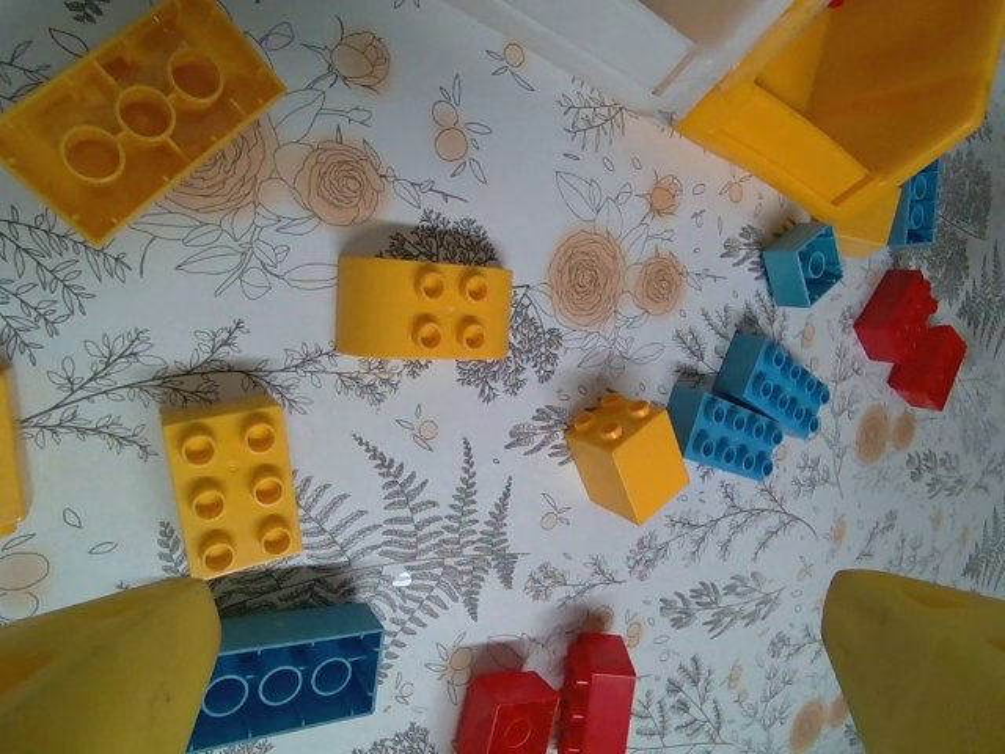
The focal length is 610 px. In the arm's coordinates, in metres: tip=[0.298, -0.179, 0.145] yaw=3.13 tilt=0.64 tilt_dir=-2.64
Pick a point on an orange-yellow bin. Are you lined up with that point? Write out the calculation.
Orange-yellow bin: at (848, 110)
Spot straight below the gripper: (300, 435)
Offset right in the picture ≈ 0.256 m
Offset up in the picture ≈ 0.129 m
Picture right, in the arm's axes = (cos(yaw), sin(yaw)) = (cos(3.13), sin(3.13)) = (-1.000, 0.012)
Picture up, in the arm's axes = (-sin(yaw), cos(yaw)) = (-0.012, -1.000)
Move = offset right × picture right + offset up × picture up = 0.256 × (-1.000, 0.012) + 0.129 × (-0.012, -1.000) = (-0.258, -0.126) m
New position = tip + move = (0.298, -0.179) + (-0.258, -0.126) = (0.040, -0.305) m
Length of the move = √((-0.258)² + (-0.126)²) = 0.287 m
Lined up (within 0.02 m)? 0.287 ≥ 0.02, so no
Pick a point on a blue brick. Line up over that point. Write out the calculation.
Blue brick: at (291, 679)
Spot straight below the gripper: (300, 435)
Offset right in the picture ≈ -0.012 m
Offset up in the picture ≈ -0.075 m
Picture right, in the arm's axes = (cos(yaw), sin(yaw)) = (cos(3.13), sin(3.13)) = (-1.000, 0.012)
Picture up, in the arm's axes = (-sin(yaw), cos(yaw)) = (-0.012, -1.000)
Move = offset right × picture right + offset up × picture up = -0.012 × (-1.000, 0.012) + (-0.075) × (-0.012, -1.000) = (0.013, 0.075) m
New position = tip + move = (0.298, -0.179) + (0.013, 0.075) = (0.311, -0.104) m
Length of the move = √(0.013² + 0.075²) = 0.076 m
Lined up to begin with (within 0.02 m)? 0.076 ≥ 0.02, so no
